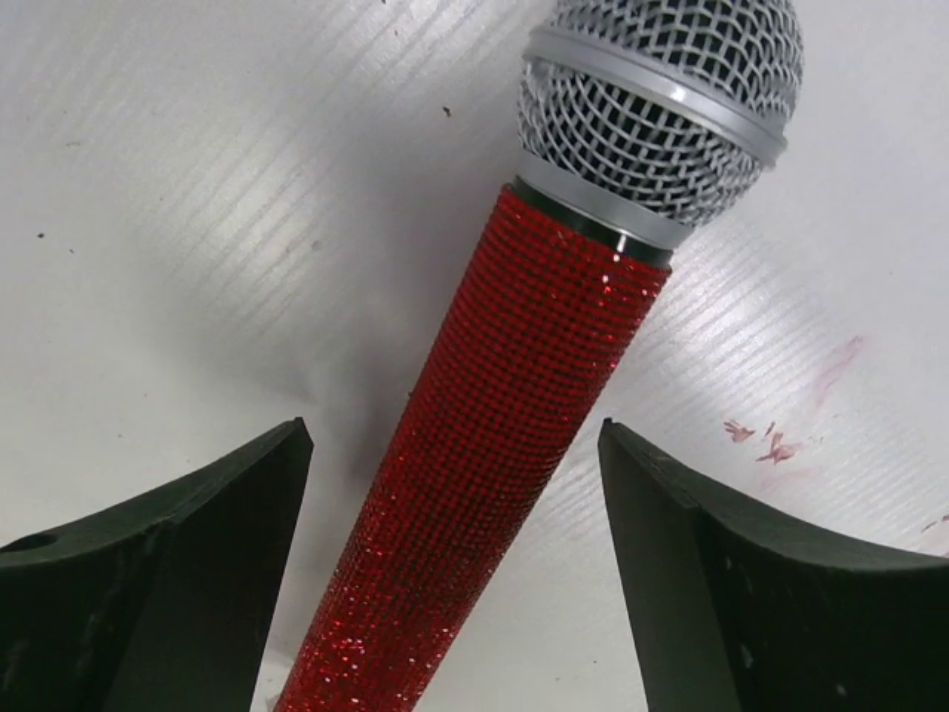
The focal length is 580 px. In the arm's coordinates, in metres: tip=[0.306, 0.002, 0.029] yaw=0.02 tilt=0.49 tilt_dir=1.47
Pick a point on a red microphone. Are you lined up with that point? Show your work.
Red microphone: at (657, 103)
Going straight down, the gripper lands at: (453, 436)
Offset right in the image ≈ 0.033 m
Offset up in the image ≈ 0.077 m
Image right, in the arm's axes = (cos(yaw), sin(yaw)) = (cos(0.02), sin(0.02)) = (1.000, 0.020)
Image up, in the arm's axes = (-sin(yaw), cos(yaw)) = (-0.020, 1.000)
Move = offset right × image right + offset up × image up = 0.033 × (1.000, 0.020) + 0.077 × (-0.020, 1.000) = (0.031, 0.078) m
New position = tip + move = (0.306, 0.002) + (0.031, 0.078) = (0.337, 0.080) m
Distance to move = √(0.031² + 0.078²) = 0.084 m
Lined up (within 0.02 m)? 0.084 ≥ 0.02, so no
